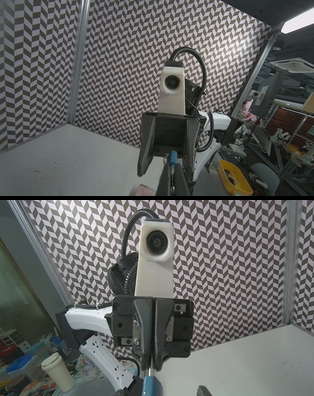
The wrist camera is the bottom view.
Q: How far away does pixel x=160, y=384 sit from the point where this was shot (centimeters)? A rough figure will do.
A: Around 9 cm.
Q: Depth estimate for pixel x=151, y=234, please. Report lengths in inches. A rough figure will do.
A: The depth is 6 in.
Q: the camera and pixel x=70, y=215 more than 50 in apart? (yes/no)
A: no
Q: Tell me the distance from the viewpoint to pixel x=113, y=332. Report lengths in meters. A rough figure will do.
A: 0.17 m or so.
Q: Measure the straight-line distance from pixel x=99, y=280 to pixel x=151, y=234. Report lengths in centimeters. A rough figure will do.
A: Around 58 cm, point to point.
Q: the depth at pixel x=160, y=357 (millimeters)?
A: Roughly 103 mm from the viewpoint.
